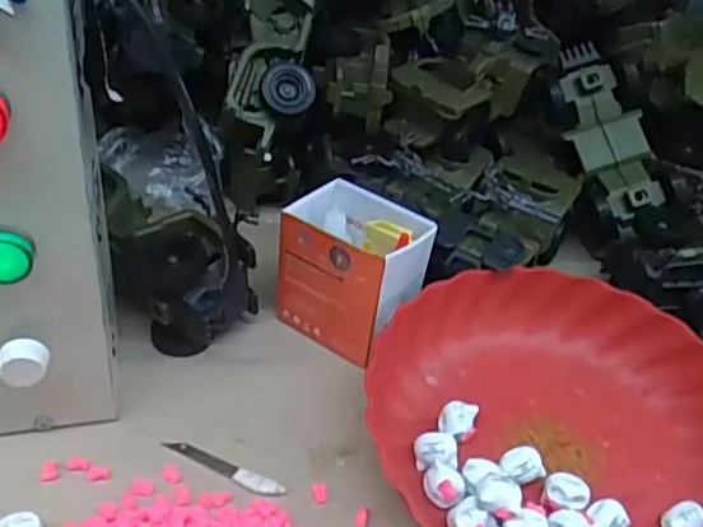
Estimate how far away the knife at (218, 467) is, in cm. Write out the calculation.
Edge pixels: (162, 443), (283, 494)
Real size across the line of sight ~ 8.0 cm
Size in the image = sqrt((283 - 162)**2 + (494 - 443)**2) = 131 px
Focal length ~ 730 px
Distance from the camera = focal length * real size / size in the image = 730 * 8.0 / 131 = 44.6 cm
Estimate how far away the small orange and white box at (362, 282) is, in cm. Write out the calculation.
Edge pixels: (377, 194), (307, 336)
Real size across the line of sight ~ 11.6 cm
Size in the image = sqrt((377 - 307)**2 + (336 - 194)**2) = 158 px
Distance from the camera = focal length * real size / size in the image = 730 * 11.6 / 158 = 53.6 cm
